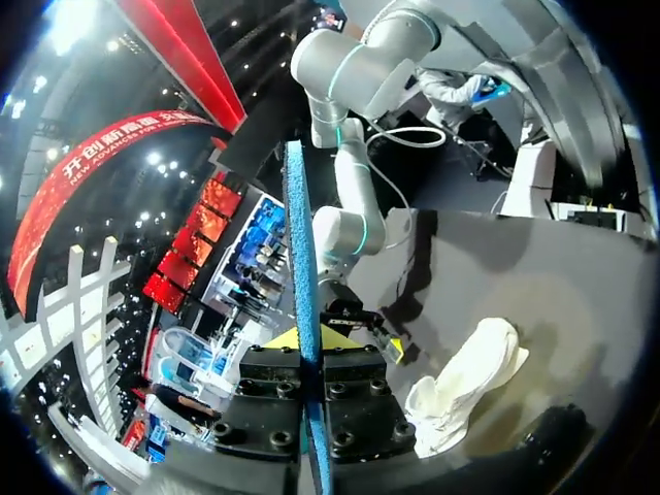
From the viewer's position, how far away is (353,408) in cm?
6.2

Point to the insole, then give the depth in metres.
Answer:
(300, 259), 0.088 metres

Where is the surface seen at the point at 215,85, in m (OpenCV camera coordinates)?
(-2.215, -3.362, 3.241)

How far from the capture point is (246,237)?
612.0 cm

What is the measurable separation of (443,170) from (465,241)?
2049 millimetres

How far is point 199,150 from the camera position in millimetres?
5164

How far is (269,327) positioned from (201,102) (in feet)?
18.53

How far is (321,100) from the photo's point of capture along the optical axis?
342mm

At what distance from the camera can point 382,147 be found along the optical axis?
89.26 inches

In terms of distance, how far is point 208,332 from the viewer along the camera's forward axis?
5.53 metres

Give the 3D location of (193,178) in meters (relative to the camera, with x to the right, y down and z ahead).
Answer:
(-3.944, -2.067, 5.710)

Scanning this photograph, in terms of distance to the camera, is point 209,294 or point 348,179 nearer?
point 348,179

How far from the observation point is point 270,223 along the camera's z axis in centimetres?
618.6

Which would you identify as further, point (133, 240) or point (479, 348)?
point (133, 240)

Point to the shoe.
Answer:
(466,381)

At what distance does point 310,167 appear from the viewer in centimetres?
239.7

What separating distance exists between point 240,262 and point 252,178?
4.39 metres

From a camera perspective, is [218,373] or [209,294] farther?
[209,294]

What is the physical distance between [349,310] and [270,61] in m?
7.20
